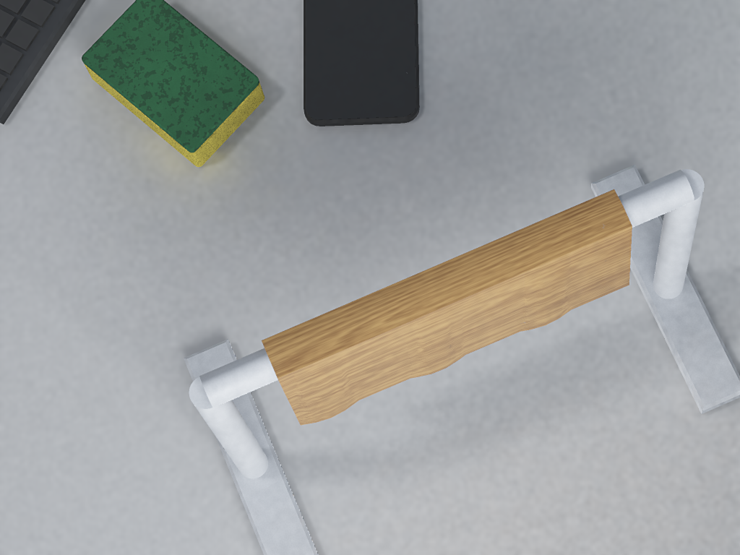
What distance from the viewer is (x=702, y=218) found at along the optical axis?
1.320 metres

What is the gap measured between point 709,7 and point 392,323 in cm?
38.5

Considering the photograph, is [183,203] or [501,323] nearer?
[501,323]

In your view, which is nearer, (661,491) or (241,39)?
(661,491)

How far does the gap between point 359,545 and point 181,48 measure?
335 mm

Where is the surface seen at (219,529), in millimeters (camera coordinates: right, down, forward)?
(-92, 153, 1288)

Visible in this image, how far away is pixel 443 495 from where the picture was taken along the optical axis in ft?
4.209

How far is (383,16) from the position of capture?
136.9 cm

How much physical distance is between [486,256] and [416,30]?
29.7 cm

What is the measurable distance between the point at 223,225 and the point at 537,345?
0.214 m

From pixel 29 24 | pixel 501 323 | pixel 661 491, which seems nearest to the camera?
pixel 501 323

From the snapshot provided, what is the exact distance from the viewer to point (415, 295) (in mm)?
1105

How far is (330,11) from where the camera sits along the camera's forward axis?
54.06 inches

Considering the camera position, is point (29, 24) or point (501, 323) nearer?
point (501, 323)

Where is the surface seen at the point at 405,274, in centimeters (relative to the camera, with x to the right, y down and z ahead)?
(2.2, -0.2, 132.6)

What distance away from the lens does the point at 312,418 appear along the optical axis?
3.879 feet

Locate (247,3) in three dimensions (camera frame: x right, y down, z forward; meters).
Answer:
(-0.080, -0.180, 1.388)

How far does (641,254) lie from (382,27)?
0.225 metres

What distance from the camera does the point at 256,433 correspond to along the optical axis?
4.236ft

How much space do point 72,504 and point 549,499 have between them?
0.959ft

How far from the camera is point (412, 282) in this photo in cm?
110.9

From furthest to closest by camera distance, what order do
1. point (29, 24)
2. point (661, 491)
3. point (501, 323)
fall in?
point (29, 24) > point (661, 491) > point (501, 323)

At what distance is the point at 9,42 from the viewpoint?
1.379 m
